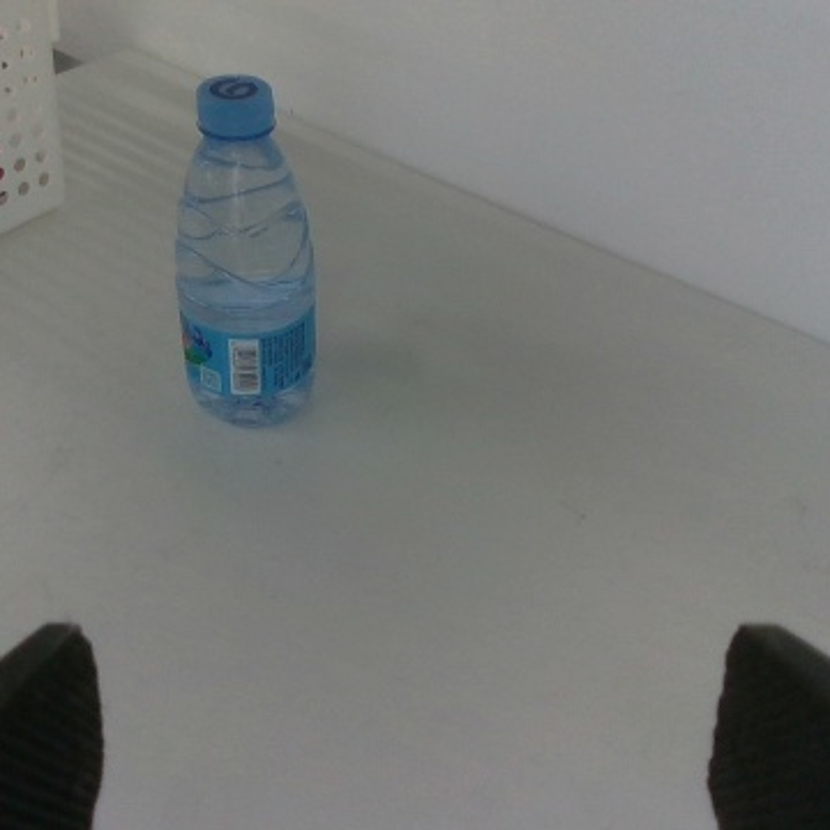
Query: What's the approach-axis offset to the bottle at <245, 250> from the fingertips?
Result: 35.1 cm ahead.
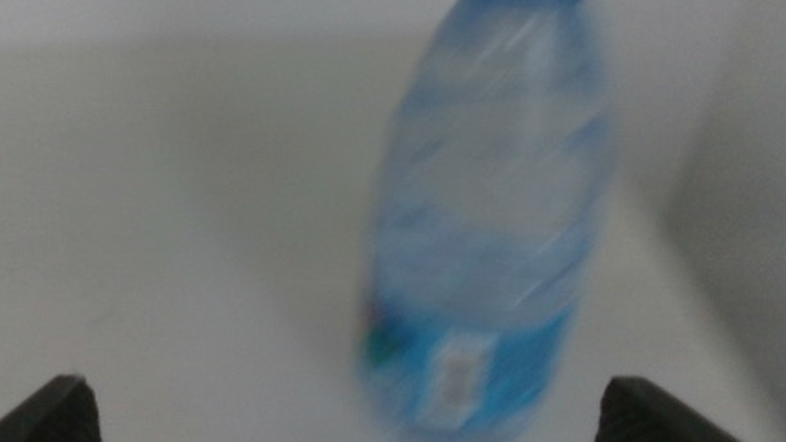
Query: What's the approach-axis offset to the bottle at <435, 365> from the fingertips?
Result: 11.9 cm ahead.
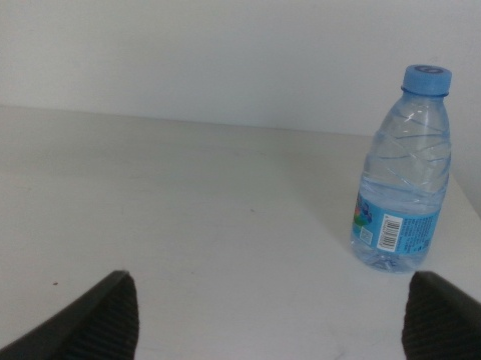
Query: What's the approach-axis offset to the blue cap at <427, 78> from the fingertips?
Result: 22.0 cm ahead.
